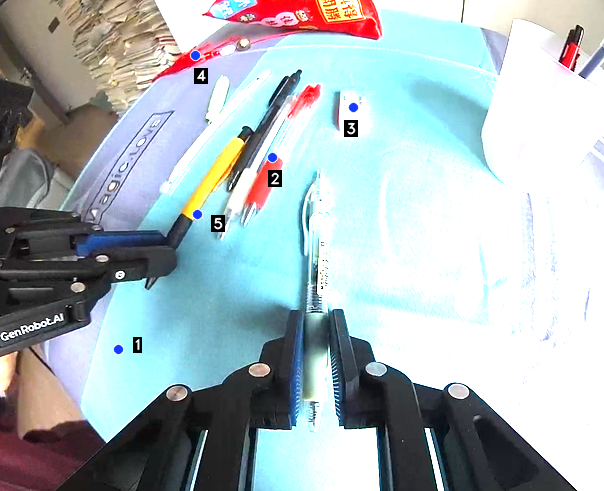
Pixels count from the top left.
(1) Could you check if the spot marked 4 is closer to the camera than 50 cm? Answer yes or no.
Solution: yes
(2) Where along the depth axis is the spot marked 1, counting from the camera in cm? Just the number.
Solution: 14.5
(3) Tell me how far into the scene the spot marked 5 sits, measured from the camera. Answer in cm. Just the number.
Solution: 17.3
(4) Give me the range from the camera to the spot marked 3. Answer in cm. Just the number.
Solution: 17.2
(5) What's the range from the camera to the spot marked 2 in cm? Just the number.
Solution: 16.7
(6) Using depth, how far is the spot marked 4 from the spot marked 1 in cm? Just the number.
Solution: 38.3
